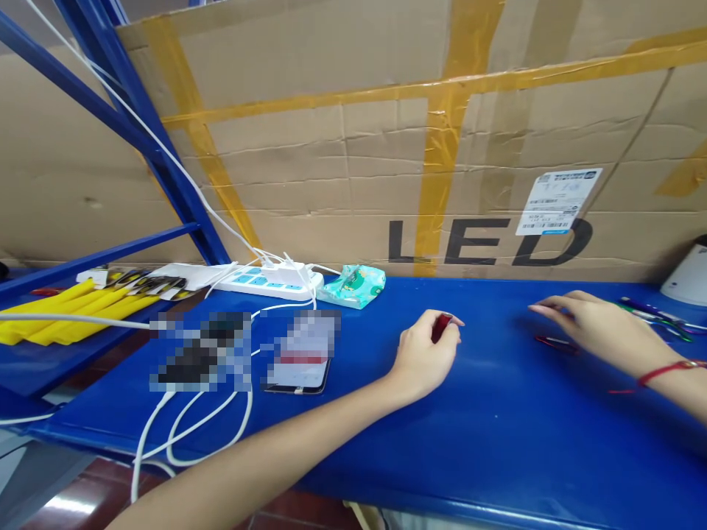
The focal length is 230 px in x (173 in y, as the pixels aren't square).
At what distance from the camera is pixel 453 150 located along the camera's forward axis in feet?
1.125

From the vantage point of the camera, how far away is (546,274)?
0.466m

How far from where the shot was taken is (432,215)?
16.52 inches

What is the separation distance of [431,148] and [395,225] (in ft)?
0.532

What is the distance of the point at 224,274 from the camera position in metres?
0.474

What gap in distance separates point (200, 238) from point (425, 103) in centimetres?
49.9

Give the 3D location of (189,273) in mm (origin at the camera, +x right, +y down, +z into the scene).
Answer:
(-369, 26, 507)

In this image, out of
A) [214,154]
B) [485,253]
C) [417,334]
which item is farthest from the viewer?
[485,253]

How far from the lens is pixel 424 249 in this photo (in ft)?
1.528

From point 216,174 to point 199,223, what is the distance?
13.3cm

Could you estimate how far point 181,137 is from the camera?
1.228ft

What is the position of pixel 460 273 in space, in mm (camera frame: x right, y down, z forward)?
(221, 24, 492)

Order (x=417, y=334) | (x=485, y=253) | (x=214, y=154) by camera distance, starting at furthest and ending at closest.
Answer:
(x=485, y=253) > (x=214, y=154) > (x=417, y=334)

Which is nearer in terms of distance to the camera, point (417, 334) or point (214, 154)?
point (417, 334)

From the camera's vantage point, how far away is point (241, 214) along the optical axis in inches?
18.16

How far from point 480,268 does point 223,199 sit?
0.537m

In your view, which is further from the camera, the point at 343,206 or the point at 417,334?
the point at 343,206

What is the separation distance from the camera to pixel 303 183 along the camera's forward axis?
1.324 feet

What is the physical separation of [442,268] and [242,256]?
0.450 metres

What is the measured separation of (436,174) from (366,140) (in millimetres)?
127

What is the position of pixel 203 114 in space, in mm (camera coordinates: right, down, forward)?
(-234, -311, 354)

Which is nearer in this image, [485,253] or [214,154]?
[214,154]

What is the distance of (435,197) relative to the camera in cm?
39.6
